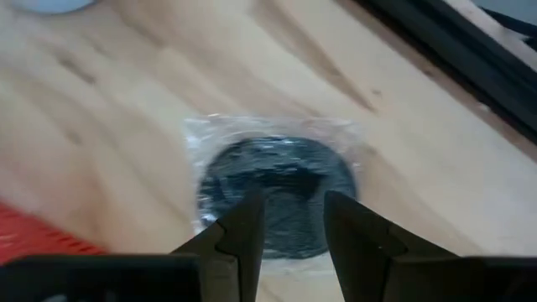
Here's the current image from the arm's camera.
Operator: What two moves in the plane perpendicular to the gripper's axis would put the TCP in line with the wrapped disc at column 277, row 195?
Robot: Left: 0.5 centimeters / down: 2.7 centimeters
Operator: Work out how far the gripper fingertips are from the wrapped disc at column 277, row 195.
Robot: About 5.8 centimeters
